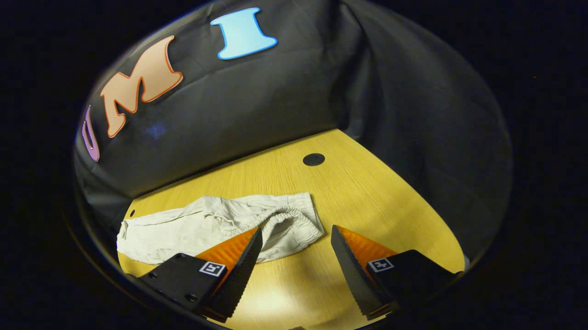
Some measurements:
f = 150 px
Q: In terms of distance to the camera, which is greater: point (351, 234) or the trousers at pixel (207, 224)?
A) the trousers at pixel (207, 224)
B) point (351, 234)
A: A)
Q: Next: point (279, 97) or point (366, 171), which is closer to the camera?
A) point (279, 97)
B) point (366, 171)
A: B)
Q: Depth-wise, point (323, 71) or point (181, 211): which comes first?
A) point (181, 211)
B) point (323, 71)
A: A)
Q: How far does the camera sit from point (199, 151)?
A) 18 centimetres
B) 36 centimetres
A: B)
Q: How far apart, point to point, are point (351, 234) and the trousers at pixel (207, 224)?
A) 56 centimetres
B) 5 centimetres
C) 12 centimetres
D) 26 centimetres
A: D)
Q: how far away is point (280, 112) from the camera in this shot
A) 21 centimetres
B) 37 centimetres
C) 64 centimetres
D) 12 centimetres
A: B)
